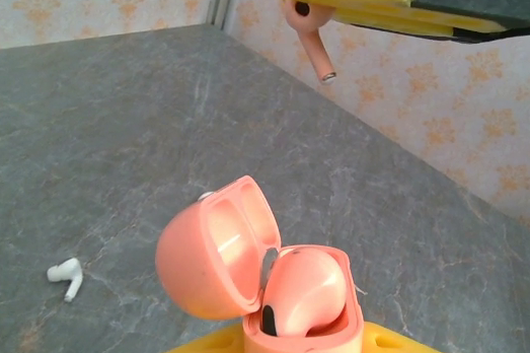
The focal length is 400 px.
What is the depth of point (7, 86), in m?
0.432
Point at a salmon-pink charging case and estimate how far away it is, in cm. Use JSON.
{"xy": [214, 245], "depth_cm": 6.1}
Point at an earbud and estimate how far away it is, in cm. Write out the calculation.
Location: (304, 298)
Edge pixels: (265, 292), (346, 292)
Size in the image = 346 - 265 = 81 px
Actual size ≈ 1.4 cm
Distance from the camera = focal length * actual size / size in the image = 400 * 1.4 / 81 = 6.9 cm
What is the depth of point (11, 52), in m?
0.479
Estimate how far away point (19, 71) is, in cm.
45.8
